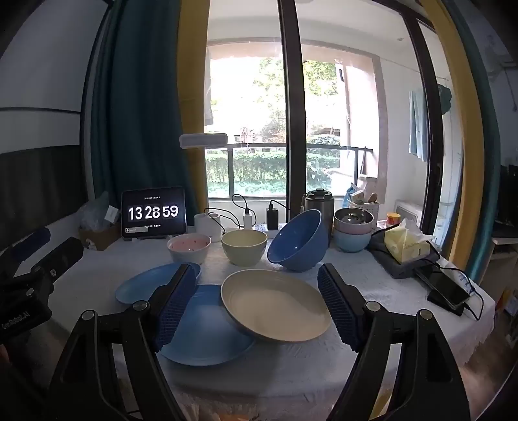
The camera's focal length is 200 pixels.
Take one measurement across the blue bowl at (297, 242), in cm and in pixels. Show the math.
Real size ~ 12.4 cm
Opposite edges: (281, 264), (323, 222)
Size in pixels = sqrt((323 - 281)**2 + (264 - 222)**2) = 59 px
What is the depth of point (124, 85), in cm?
51.7
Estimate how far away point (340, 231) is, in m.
0.50
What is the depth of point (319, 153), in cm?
218.9
